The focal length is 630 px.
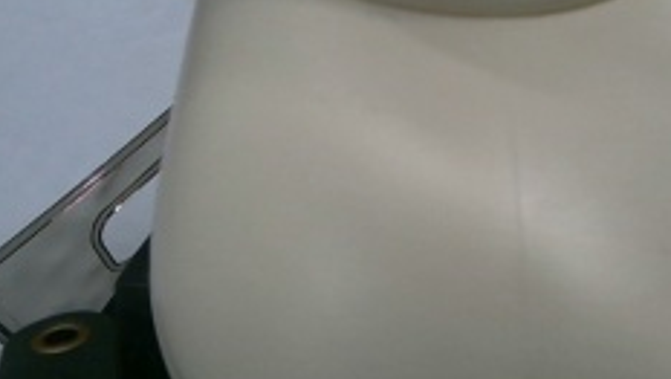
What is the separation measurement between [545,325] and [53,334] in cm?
5.7

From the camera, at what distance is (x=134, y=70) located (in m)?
0.321

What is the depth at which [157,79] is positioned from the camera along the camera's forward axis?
12.45 inches

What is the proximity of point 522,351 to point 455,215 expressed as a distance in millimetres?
13

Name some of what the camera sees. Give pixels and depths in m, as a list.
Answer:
- bottle (478, 192): 0.058 m

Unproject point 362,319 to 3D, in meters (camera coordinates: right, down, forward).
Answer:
(0.003, 0.012, 0.057)

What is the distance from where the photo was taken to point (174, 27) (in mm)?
339

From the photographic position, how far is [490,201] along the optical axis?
0.191ft

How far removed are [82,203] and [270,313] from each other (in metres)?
0.140

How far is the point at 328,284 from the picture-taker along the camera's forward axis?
0.059m

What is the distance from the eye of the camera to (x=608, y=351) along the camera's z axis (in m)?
0.056

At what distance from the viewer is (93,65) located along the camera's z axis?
32.5 cm

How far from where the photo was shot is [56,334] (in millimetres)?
77

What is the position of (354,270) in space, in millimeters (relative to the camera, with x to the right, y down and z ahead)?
(2, 7, 58)
